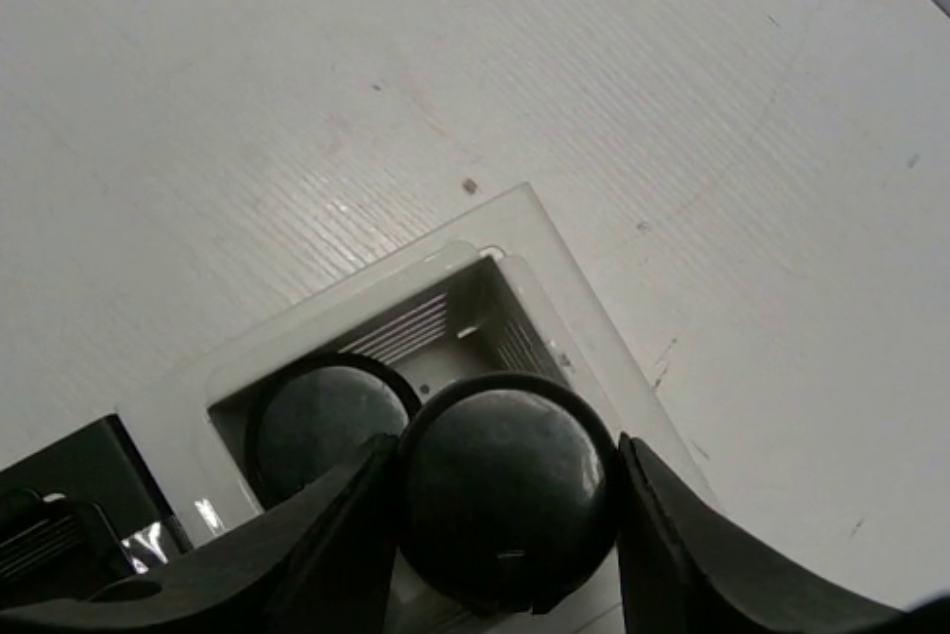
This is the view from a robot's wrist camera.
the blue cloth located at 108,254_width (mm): blue cloth not visible
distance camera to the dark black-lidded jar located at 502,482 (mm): 130
